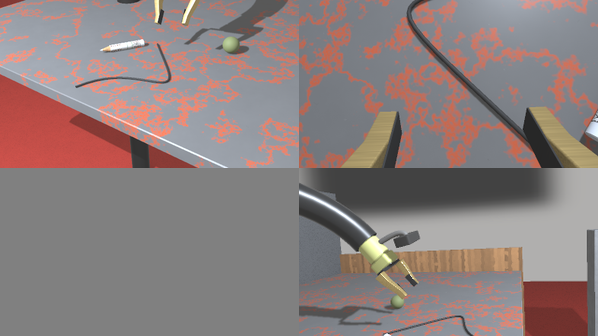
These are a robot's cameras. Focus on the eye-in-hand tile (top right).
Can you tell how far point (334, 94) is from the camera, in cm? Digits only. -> 22.6
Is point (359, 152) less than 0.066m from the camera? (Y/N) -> N
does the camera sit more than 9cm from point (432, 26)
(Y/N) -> Y
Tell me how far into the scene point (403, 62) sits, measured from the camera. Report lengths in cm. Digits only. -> 22.0
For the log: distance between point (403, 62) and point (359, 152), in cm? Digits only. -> 14.0
